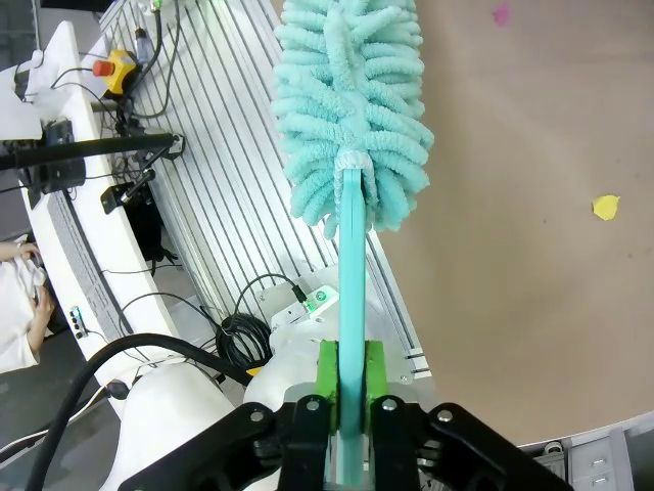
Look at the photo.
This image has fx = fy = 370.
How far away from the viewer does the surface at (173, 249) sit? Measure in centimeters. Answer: Looks like 79.1 cm.
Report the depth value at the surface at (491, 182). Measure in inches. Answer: Its depth is about 13.4 in.
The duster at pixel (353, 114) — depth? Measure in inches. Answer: 4.8 in or so.
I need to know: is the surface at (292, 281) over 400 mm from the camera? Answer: yes
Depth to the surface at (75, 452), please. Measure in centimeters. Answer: That's 133.2 cm.
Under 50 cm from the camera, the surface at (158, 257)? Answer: no
